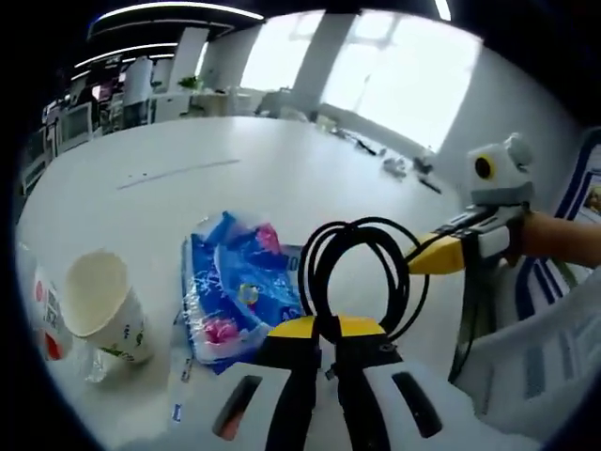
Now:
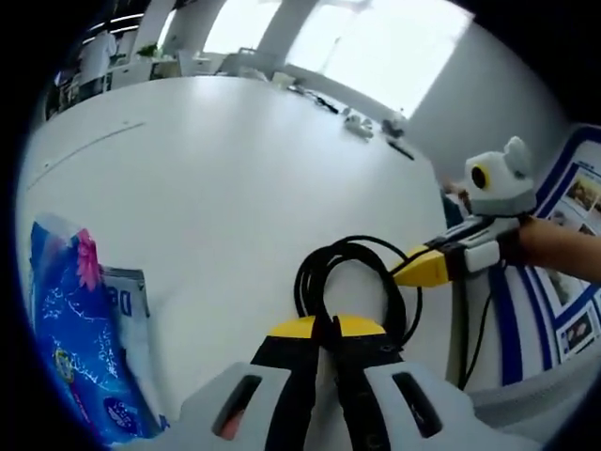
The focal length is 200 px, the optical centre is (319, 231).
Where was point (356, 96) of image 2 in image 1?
[388, 134]
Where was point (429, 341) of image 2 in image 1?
[446, 306]
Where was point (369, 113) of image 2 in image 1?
[401, 151]
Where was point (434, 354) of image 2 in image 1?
[450, 314]
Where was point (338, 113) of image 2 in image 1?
[376, 154]
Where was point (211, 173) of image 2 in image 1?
[311, 203]
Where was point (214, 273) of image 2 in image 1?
hidden
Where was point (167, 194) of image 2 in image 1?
[289, 213]
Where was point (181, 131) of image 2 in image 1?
[274, 170]
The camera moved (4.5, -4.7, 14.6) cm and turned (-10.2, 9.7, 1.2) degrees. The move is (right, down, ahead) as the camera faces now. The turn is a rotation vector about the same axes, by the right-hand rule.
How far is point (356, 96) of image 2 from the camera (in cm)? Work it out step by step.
Same point in image 1: (388, 134)
Lens distortion: too large to triangulate
Estimated depth ≈ 176.7 cm
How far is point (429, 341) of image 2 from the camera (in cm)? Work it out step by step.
Same point in image 1: (446, 306)
Lens distortion: too large to triangulate
Estimated depth ≈ 16.2 cm
